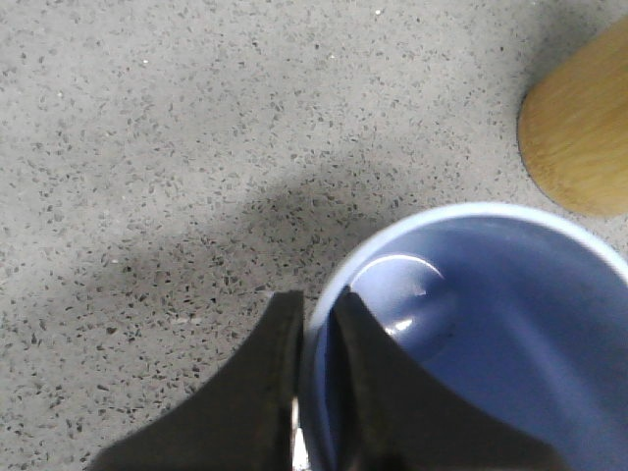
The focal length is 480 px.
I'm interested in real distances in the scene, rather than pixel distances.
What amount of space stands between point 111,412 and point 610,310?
6.85 inches

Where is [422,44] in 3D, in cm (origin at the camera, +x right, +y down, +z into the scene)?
(5.4, -8.4, 24.2)

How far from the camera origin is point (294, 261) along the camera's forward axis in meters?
0.210

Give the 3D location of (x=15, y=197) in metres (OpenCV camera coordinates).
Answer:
(-0.120, -0.006, 0.195)

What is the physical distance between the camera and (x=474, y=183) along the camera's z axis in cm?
23.2

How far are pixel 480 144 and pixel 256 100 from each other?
0.110m

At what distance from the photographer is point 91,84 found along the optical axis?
0.209 meters

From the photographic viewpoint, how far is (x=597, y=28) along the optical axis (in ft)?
0.862

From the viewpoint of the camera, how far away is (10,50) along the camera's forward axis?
20.6 cm

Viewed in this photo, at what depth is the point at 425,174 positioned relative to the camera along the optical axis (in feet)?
0.751

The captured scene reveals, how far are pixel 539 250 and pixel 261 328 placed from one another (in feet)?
0.274

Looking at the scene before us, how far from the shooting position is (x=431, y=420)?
67 millimetres

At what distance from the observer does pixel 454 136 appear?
0.235 m

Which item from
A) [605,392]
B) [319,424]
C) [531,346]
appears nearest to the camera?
[319,424]

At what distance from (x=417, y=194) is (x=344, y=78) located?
6.5cm

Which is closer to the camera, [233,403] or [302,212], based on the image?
[233,403]

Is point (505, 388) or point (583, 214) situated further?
point (583, 214)

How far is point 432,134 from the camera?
23.3cm

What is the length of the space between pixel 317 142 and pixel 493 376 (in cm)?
12.1

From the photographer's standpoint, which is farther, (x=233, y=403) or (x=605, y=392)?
(x=605, y=392)

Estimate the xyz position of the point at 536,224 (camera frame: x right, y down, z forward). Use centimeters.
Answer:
(5.8, 0.3, 12.6)

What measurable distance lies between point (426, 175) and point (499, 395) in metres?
0.105

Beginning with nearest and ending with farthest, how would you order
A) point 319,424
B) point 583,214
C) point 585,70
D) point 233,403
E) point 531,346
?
point 233,403, point 319,424, point 531,346, point 585,70, point 583,214
